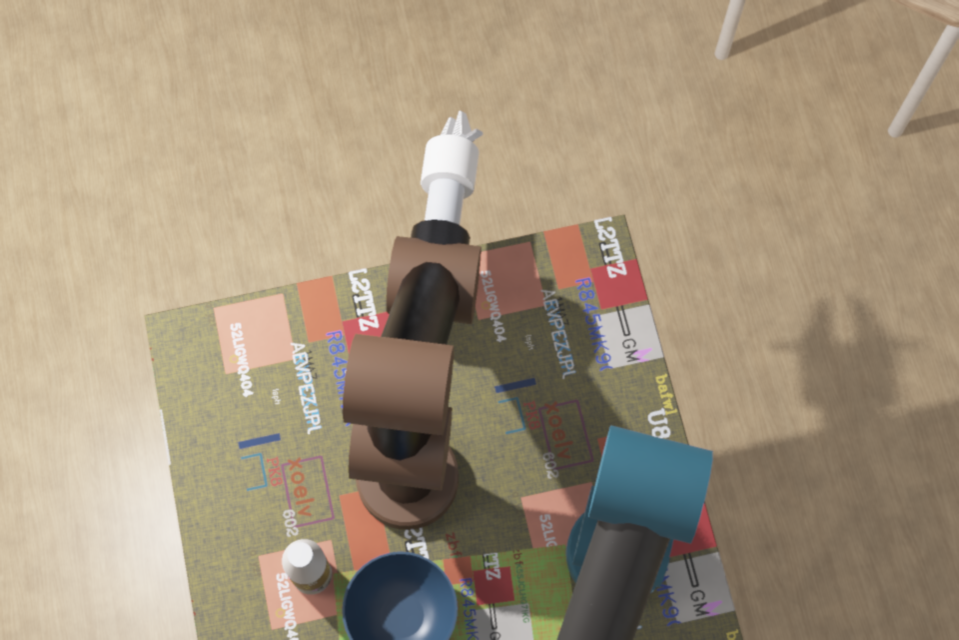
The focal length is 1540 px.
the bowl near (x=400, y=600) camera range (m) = 2.00
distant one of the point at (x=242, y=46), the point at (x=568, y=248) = point at (x=242, y=46)
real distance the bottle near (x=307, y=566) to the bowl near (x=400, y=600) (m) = 0.17
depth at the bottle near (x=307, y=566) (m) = 1.89
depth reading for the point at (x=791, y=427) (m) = 2.87
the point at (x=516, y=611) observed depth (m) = 2.00
